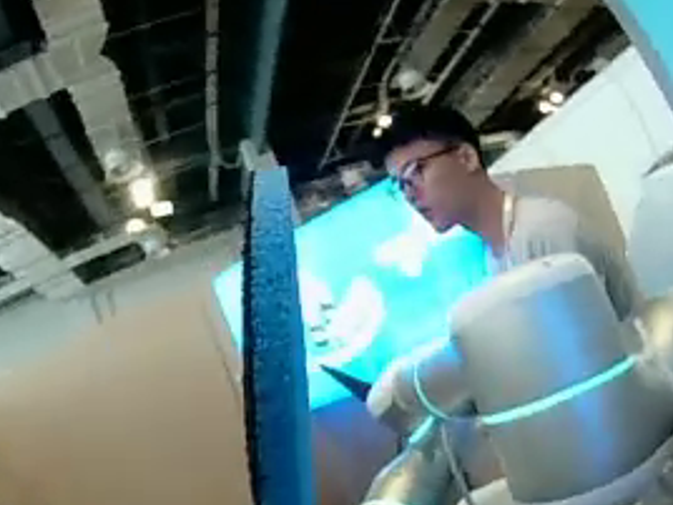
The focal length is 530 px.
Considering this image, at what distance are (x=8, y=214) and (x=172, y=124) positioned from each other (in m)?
2.056

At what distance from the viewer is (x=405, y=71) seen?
661.1cm

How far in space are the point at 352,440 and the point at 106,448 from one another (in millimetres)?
1123

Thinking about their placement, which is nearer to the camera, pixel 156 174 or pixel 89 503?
pixel 89 503

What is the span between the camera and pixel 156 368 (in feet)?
7.356

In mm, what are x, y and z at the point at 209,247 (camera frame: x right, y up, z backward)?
(-1771, 110, -7395)

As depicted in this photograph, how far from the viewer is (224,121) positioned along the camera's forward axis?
6125mm

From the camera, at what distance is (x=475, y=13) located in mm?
6100

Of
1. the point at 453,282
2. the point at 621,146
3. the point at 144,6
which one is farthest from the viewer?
the point at 144,6

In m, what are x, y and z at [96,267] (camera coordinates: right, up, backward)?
(-3.390, -0.073, -7.081)

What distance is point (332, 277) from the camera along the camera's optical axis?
74.65 inches

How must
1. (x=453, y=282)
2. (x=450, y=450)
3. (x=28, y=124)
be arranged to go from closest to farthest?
(x=450, y=450) < (x=453, y=282) < (x=28, y=124)

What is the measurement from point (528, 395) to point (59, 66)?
14.232 feet

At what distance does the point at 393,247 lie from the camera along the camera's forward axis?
178.8 centimetres

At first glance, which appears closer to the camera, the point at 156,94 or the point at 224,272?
the point at 224,272

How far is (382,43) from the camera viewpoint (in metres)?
6.057

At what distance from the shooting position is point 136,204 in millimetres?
6551

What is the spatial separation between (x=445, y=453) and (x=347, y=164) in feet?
24.503

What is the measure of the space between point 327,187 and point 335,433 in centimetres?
589.5

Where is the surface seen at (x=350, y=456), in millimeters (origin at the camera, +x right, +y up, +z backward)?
(61, -826, -2057)

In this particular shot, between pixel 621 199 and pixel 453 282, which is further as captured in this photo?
pixel 621 199

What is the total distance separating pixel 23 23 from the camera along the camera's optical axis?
3.487 m

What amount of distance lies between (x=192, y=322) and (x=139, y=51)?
3.383 metres
